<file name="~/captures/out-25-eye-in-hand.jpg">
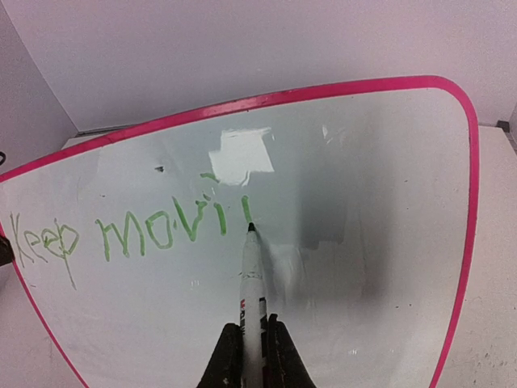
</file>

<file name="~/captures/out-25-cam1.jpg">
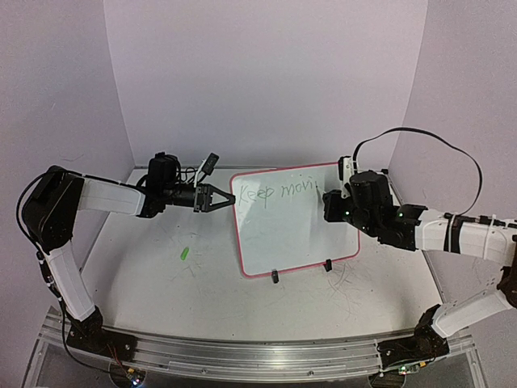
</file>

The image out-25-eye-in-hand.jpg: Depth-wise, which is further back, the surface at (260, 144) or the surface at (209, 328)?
The surface at (209, 328).
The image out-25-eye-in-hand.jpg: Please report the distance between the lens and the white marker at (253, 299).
10 cm.
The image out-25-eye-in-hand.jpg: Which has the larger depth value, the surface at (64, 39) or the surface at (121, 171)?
The surface at (64, 39).
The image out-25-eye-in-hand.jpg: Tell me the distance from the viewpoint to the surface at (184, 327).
17 cm.
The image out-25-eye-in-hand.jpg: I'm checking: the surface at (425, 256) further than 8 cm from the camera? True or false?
True.
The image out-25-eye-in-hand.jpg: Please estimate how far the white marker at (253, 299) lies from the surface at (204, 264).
6 cm.
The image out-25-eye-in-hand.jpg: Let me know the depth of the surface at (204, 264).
15 cm.
